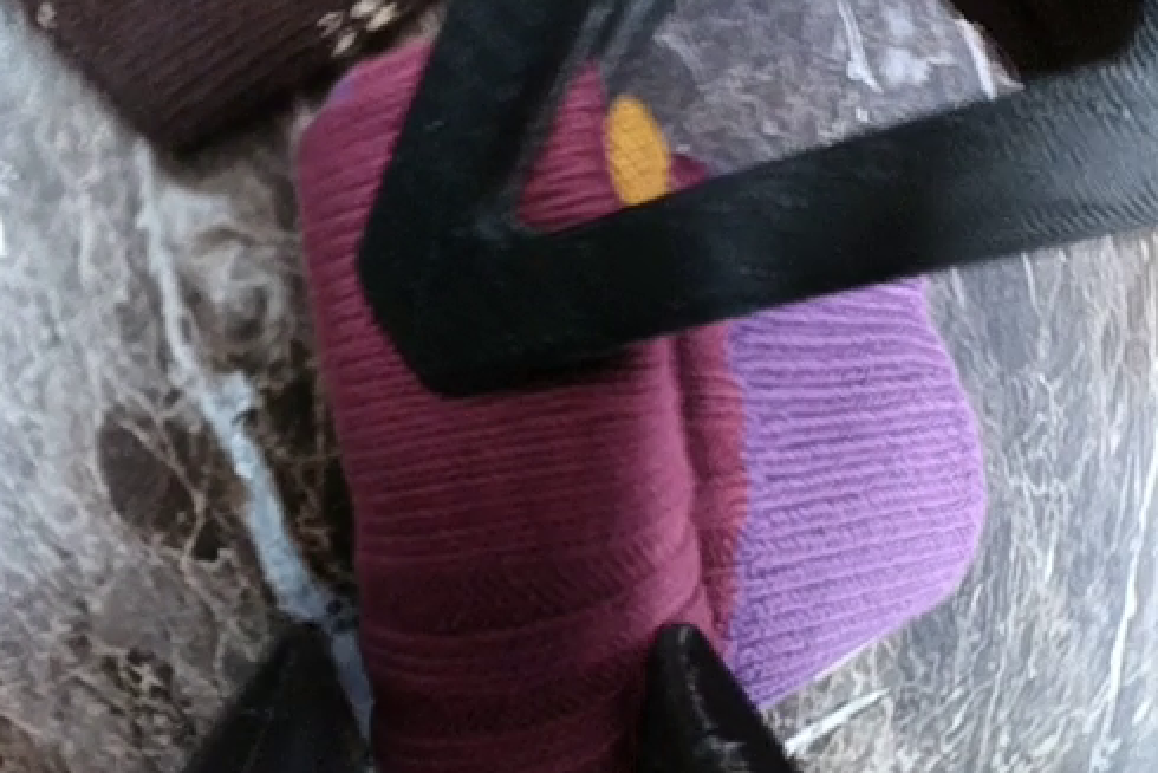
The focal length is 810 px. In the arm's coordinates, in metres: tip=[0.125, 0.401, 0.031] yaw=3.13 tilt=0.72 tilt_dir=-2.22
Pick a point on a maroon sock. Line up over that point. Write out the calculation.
Maroon sock: at (525, 568)
Spot straight below the gripper: (488, 668)
Gap right in the picture ≈ 0.000 m
Gap up in the picture ≈ 0.013 m
Picture right, in the arm's axes = (cos(yaw), sin(yaw)) = (cos(3.13), sin(3.13)) = (-1.000, 0.012)
Picture up, in the arm's axes = (-sin(yaw), cos(yaw)) = (-0.012, -1.000)
Move = gap right × picture right + gap up × picture up = 0.000 × (-1.000, 0.012) + 0.013 × (-0.012, -1.000) = (0.000, -0.013) m
Target = tip + move = (0.125, 0.401) + (0.000, -0.013) = (0.125, 0.388) m
Distance to move = √(0.000² + (-0.013)²) = 0.013 m
Lined up to begin with (within 0.02 m)? 0.013 < 0.02, so yes
